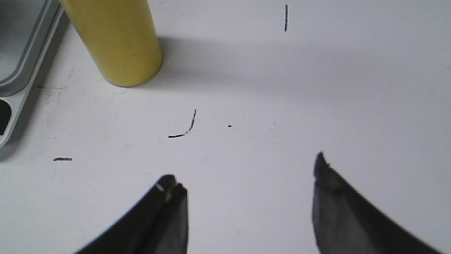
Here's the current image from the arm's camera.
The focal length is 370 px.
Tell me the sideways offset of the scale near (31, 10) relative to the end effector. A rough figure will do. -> Left 0.21 m.
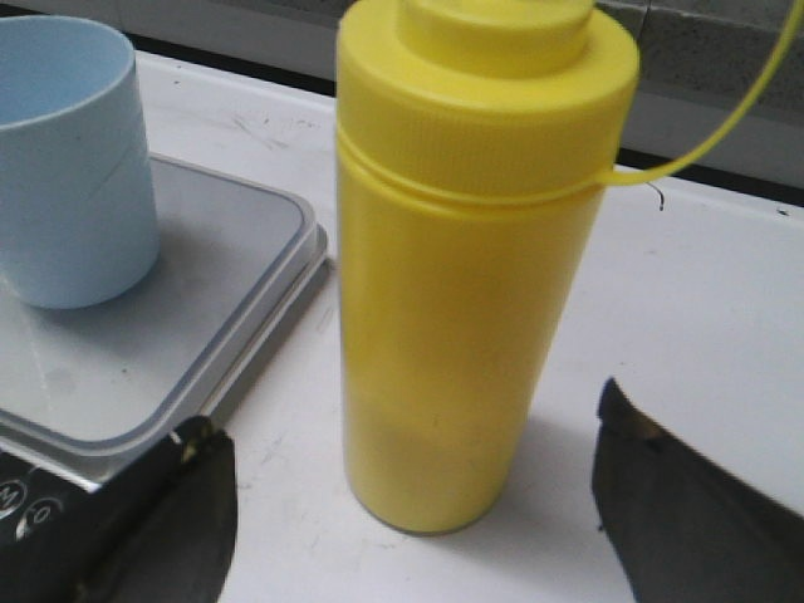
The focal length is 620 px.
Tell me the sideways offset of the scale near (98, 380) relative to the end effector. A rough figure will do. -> Left 0.11 m.
